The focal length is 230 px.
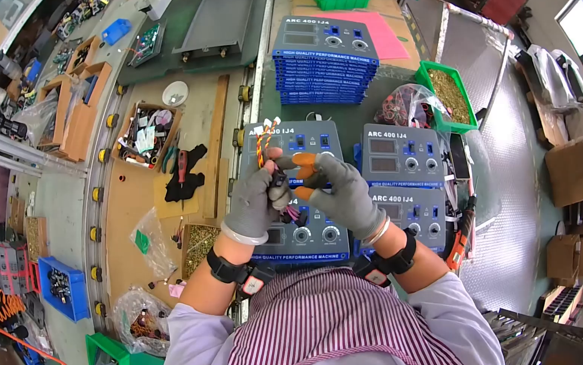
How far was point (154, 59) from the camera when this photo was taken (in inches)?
26.76

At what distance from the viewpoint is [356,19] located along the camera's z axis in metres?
0.746

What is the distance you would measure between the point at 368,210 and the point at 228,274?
21.4 centimetres

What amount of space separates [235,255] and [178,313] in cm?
13.8

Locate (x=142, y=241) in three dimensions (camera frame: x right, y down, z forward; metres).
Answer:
(-0.474, 0.186, 0.609)

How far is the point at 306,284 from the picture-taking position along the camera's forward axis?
408mm

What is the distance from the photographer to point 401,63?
0.680 meters

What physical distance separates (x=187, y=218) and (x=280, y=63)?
50.5cm

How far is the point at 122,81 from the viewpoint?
2.210 ft

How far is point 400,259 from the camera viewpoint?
0.293 metres

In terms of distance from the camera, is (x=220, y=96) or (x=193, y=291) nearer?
(x=193, y=291)

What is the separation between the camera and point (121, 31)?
28.12 inches

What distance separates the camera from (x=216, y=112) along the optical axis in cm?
69.3

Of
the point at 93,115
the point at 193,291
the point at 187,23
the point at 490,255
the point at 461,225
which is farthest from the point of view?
the point at 490,255

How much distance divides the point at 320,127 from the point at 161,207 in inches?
20.92

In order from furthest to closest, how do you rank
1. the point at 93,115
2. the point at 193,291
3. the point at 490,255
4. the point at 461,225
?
the point at 490,255 > the point at 93,115 > the point at 461,225 > the point at 193,291

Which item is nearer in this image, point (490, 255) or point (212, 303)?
point (212, 303)

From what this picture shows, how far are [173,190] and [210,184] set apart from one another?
0.126 metres

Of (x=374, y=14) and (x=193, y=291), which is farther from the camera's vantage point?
(x=374, y=14)

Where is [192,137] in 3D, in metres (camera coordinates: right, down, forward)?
(-0.324, -0.149, 0.698)

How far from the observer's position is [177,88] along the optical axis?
0.728m

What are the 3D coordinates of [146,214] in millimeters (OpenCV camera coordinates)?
(-468, 101, 639)

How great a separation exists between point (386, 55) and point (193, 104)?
71.3 cm
